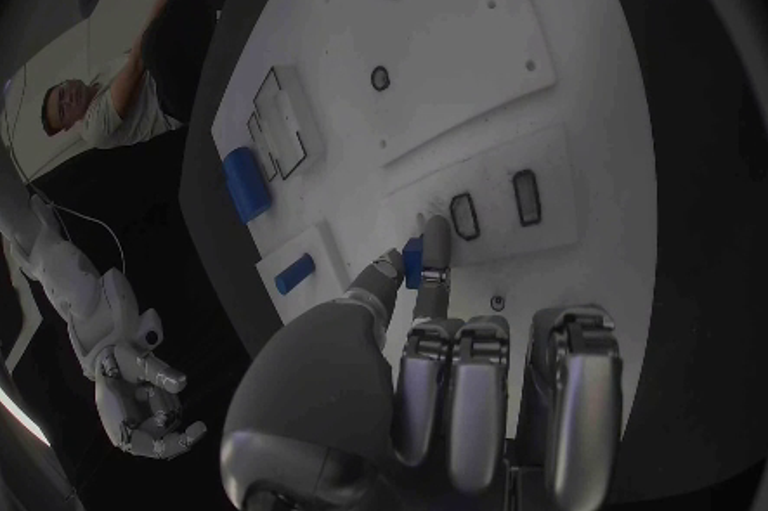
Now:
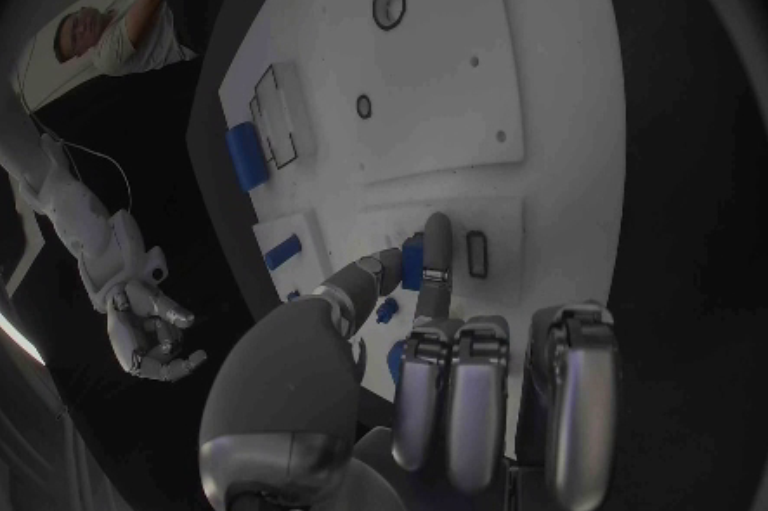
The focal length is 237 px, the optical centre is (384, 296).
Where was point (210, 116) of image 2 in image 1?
[203, 163]
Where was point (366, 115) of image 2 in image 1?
[383, 86]
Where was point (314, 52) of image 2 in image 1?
[316, 48]
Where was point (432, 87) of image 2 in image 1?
[453, 37]
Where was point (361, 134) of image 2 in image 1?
[379, 108]
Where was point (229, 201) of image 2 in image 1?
[228, 250]
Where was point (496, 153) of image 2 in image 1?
[528, 83]
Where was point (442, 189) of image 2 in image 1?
[476, 143]
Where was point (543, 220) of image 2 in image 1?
[583, 144]
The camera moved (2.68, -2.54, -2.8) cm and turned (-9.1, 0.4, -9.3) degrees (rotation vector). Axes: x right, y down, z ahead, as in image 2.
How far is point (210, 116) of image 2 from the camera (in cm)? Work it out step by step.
Match in image 1: (203, 163)
Lens distortion: too large to triangulate
Depth by eye ≈ 29.1 cm
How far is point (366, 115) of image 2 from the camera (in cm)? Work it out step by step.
Match in image 1: (383, 86)
Lens distortion: too large to triangulate
Depth by eye ≈ 12.8 cm
